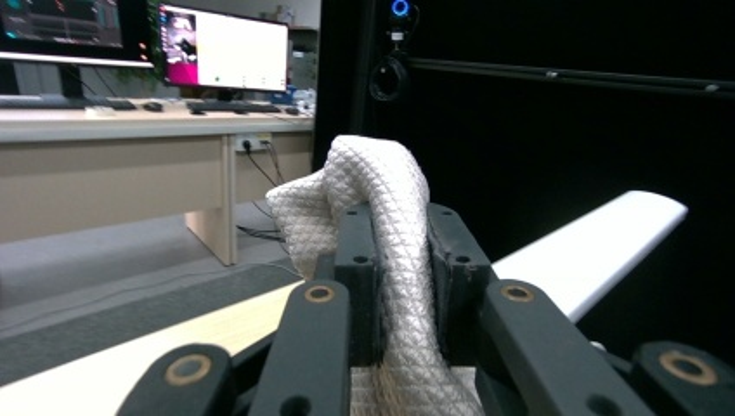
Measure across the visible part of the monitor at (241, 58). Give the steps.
Real size ≈ 59.5 cm
Edges: (160, 46), (287, 66)
Size in the image = sqrt((287 - 160)^2 + (66 - 46)^2) = 129 px
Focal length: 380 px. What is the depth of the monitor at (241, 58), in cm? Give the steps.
Depth = focal length * real size / size in the image = 380 * 59.5 / 129 = 175.3 cm
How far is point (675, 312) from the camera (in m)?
1.039
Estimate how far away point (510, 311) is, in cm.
6.5
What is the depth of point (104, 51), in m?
1.598
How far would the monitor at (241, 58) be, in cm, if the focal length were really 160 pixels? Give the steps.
Depth = focal length * real size / size in the image = 160 * 59.5 / 129 = 73.8 cm
